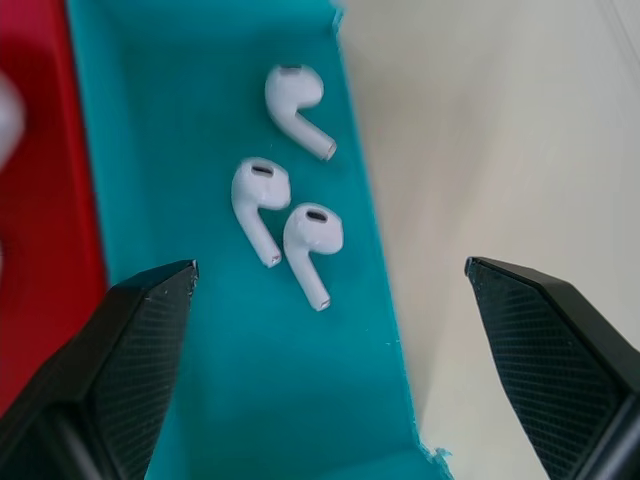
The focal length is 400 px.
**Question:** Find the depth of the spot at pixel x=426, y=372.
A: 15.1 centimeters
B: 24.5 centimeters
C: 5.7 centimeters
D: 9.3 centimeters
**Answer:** A

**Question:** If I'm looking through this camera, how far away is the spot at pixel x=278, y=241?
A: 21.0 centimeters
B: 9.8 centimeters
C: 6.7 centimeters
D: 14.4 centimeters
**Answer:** D

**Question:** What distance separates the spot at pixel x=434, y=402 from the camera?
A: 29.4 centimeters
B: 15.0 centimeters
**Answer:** B

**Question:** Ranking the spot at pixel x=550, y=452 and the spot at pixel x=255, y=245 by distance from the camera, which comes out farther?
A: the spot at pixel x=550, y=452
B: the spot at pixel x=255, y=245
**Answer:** B

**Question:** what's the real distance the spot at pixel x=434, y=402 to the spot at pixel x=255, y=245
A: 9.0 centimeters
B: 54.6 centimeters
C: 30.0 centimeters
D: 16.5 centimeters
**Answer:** A

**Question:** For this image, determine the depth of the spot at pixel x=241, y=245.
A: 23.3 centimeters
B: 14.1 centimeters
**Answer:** B

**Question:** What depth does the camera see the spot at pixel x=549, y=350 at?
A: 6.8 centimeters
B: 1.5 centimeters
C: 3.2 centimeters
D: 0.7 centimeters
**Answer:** A

